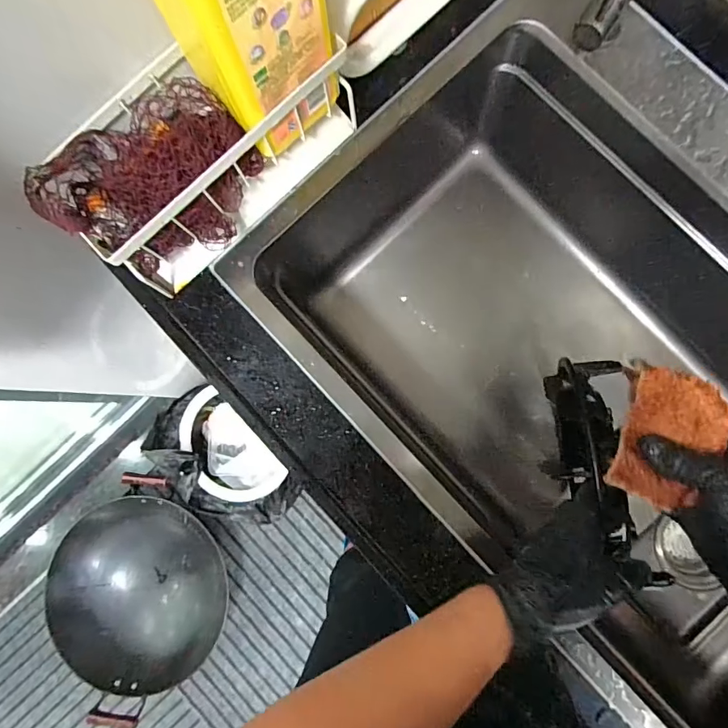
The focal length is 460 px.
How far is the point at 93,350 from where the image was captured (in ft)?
2.516

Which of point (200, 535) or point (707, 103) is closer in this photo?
point (707, 103)

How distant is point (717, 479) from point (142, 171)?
1.537 ft

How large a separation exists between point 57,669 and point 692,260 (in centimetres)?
155.2

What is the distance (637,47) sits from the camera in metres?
0.423

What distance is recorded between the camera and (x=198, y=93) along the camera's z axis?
0.334 metres

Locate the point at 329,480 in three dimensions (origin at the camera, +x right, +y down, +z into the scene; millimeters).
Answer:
(-30, 103, 405)

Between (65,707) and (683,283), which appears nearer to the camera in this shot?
(683,283)

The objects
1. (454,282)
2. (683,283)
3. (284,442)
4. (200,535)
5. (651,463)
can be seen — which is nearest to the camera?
(651,463)

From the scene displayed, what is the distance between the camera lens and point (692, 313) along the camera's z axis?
1.793 ft

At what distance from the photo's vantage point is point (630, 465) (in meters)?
0.347

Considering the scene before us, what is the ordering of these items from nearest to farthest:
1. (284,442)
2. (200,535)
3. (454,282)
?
(284,442), (454,282), (200,535)

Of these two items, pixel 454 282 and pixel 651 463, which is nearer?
pixel 651 463

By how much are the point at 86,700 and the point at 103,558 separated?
35.5 cm

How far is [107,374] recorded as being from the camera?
80.5 cm

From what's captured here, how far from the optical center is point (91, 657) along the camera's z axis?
1.030 m

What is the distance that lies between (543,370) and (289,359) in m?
0.342

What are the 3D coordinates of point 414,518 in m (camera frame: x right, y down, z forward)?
(0.045, 0.135, 0.401)

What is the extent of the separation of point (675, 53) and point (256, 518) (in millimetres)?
909

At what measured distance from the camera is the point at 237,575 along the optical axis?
44.34 inches

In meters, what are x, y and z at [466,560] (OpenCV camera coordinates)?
(0.087, 0.167, 0.389)

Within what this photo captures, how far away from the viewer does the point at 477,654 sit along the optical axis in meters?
0.296

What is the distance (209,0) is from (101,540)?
3.830 feet
